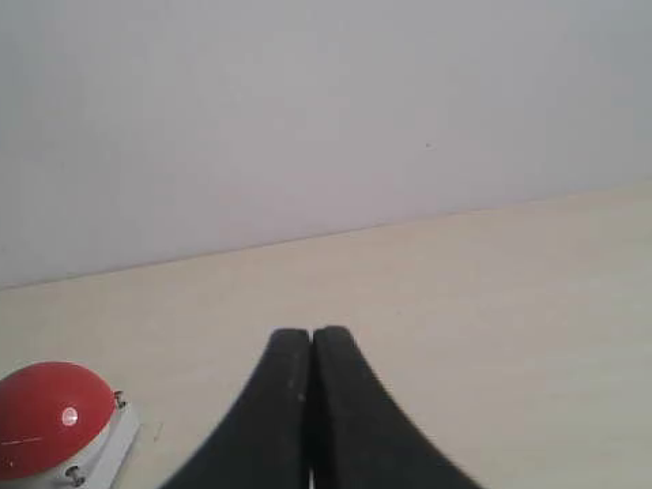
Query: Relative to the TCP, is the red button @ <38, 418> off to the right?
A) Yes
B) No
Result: B)
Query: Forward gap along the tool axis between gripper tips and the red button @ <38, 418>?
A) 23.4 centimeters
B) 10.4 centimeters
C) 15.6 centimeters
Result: A)
